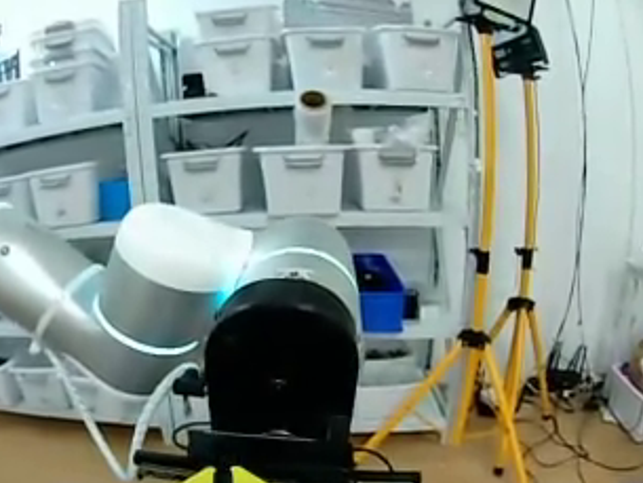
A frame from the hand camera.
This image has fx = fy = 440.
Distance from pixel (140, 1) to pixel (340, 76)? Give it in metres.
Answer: 0.8
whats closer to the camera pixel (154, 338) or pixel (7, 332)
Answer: pixel (154, 338)
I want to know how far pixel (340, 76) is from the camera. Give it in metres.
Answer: 1.5
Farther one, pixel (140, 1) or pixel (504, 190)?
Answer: pixel (504, 190)
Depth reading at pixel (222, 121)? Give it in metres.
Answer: 1.8
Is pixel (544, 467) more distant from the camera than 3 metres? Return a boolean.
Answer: false
